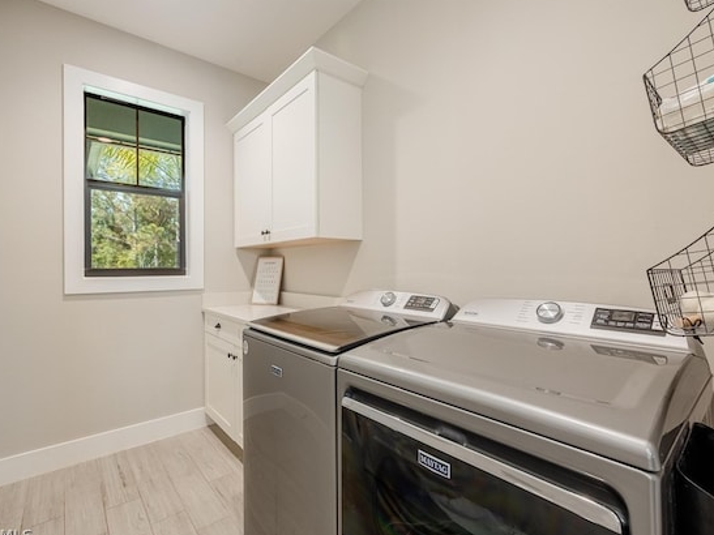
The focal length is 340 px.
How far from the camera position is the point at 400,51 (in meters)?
1.74

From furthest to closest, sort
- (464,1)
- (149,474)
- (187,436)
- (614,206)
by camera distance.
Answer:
(187,436) > (149,474) > (464,1) > (614,206)

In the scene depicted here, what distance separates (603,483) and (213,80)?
123 inches

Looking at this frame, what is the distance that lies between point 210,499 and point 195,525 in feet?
0.56

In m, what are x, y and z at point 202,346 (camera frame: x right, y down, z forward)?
(-1.15, 0.59, 2.58)

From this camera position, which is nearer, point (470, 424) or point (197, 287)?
point (470, 424)

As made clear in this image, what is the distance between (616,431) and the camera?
48 cm

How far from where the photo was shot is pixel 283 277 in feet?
8.68

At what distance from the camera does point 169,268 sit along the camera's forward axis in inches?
99.2

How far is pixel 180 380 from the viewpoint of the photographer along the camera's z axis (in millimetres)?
2488

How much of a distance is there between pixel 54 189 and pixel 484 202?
2.41 metres

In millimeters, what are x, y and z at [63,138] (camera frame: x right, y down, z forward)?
(-1762, -770, 2075)

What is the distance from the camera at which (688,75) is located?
923mm

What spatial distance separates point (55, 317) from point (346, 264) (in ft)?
5.78

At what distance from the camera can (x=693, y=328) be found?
0.68 meters

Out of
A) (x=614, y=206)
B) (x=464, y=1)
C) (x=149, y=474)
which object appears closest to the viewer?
(x=614, y=206)

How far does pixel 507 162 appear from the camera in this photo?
131cm

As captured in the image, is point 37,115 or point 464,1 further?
point 37,115

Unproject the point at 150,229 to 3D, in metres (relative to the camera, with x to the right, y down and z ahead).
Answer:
(-1.47, -0.27, 2.47)

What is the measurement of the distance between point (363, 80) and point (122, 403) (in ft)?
8.28

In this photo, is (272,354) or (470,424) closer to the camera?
(470,424)

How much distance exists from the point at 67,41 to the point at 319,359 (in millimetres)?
2555

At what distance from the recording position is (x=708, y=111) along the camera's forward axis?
2.00 ft
